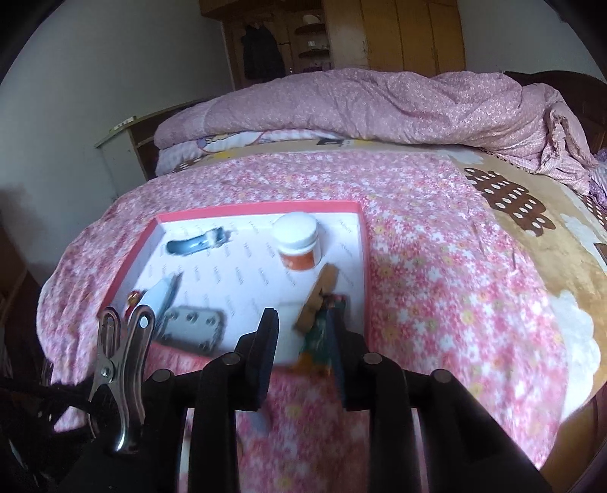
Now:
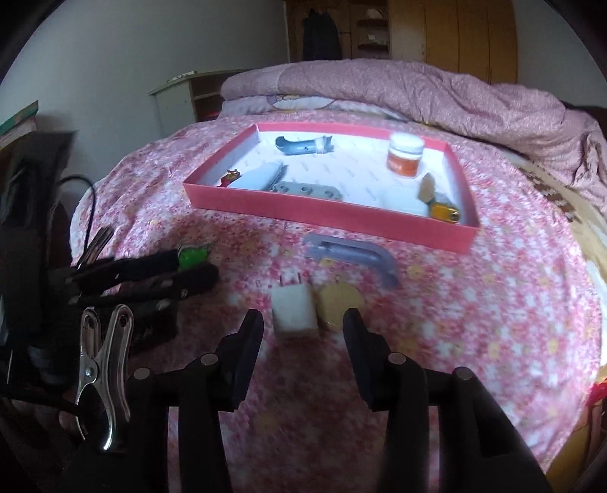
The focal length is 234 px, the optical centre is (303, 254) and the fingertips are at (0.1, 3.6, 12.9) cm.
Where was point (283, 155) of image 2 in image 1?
[180, 256]
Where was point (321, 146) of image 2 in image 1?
[212, 242]
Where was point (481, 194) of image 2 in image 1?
[404, 269]
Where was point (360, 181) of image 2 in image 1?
[248, 289]
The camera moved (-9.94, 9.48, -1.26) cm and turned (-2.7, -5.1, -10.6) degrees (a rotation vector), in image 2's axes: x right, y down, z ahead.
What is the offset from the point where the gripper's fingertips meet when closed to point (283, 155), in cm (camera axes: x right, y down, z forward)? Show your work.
Same point in image 1: (180, 256)
Lens distortion: too large to triangulate
Depth ≈ 29.2 cm
Right of the camera ≈ -2.8 cm
Down from the camera ≈ -13.3 cm
From the fingertips = (right, down, depth) − fingertips = (-2.8, -13.3, 29.2) − (0.1, 3.6, 12.9) = (-2.9, -16.9, 16.3) cm
Would closing now pinch that exact spot? no
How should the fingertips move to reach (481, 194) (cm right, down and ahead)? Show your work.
Same point in image 1: (404, 269)
Lens distortion: too large to triangulate
Depth ≈ 21.1 cm
Right of the camera ≈ 20.9 cm
Down from the camera ≈ -7.1 cm
From the fingertips = (right, down, depth) − fingertips = (20.9, -7.1, 21.1) − (0.1, 3.6, 12.9) = (20.8, -10.7, 8.2) cm
Would closing now pinch that exact spot? no
